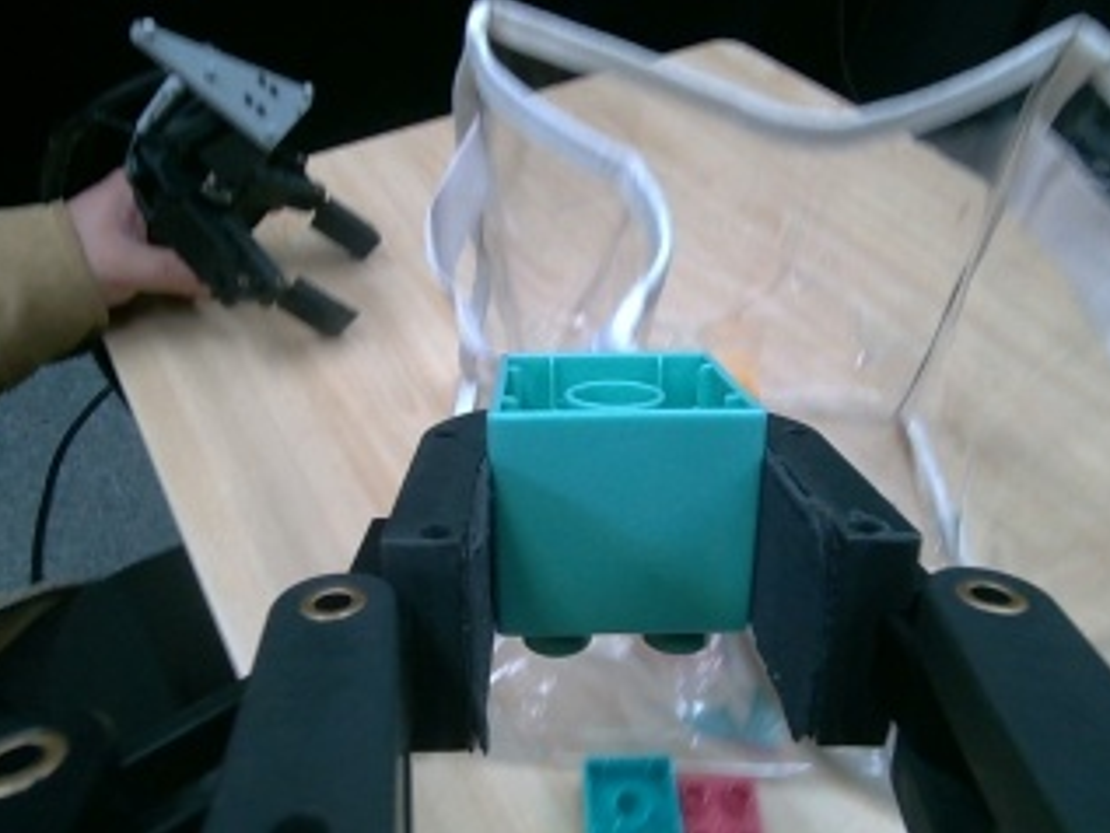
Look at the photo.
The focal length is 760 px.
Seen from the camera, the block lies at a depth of 89 millimetres.
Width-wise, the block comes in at 30 millimetres.
